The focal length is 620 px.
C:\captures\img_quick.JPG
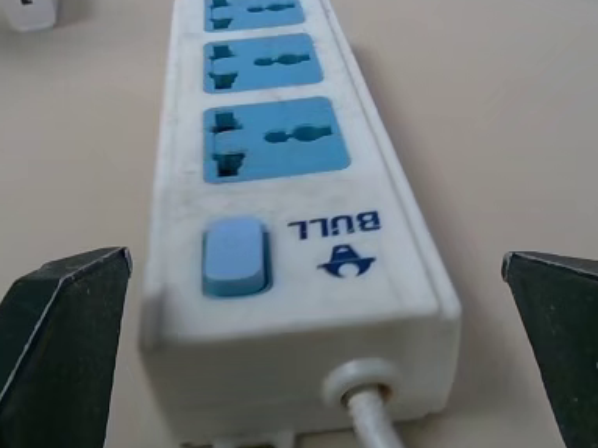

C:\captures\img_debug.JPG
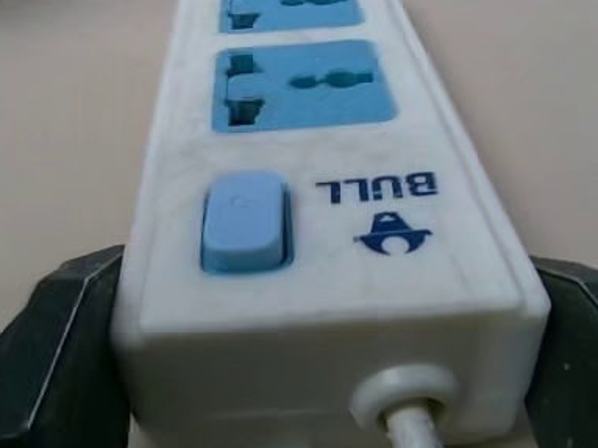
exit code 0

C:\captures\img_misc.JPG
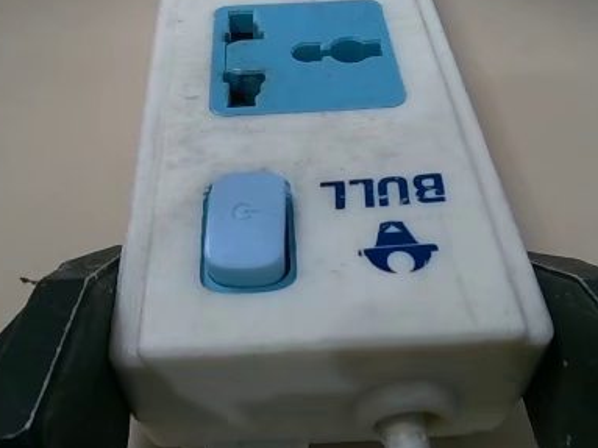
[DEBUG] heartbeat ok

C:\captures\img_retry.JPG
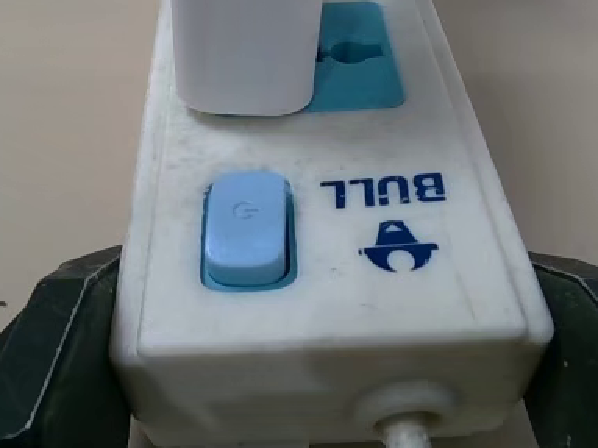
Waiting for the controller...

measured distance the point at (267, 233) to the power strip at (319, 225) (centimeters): 0.8
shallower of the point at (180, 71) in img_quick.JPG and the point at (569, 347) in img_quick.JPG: point at (569, 347) in img_quick.JPG
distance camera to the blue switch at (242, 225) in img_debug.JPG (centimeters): 8.1
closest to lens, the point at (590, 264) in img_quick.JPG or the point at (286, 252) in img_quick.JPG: point at (590, 264) in img_quick.JPG
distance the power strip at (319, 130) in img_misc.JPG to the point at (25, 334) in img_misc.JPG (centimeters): 5.0
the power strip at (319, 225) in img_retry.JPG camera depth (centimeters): 8.4
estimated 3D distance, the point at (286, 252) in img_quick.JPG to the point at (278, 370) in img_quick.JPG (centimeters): 2.2
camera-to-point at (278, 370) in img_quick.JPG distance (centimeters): 11.0
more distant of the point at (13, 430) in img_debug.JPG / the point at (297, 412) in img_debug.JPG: point at (297, 412) in img_debug.JPG
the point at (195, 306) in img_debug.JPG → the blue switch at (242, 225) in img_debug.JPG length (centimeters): 1.3
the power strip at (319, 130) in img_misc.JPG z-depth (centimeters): 9.4
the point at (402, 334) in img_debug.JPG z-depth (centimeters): 7.6
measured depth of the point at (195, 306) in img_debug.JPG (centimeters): 7.5
